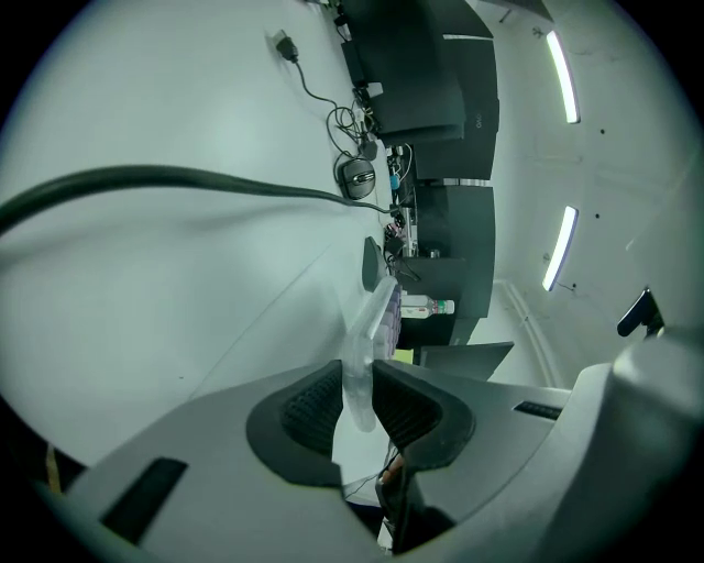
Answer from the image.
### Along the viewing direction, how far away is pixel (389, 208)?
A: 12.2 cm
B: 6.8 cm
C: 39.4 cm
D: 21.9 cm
C

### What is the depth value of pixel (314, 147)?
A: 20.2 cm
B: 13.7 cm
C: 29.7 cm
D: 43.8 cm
B

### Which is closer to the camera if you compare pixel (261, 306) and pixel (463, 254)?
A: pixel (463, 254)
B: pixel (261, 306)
B

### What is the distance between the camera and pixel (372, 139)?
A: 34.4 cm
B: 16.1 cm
A

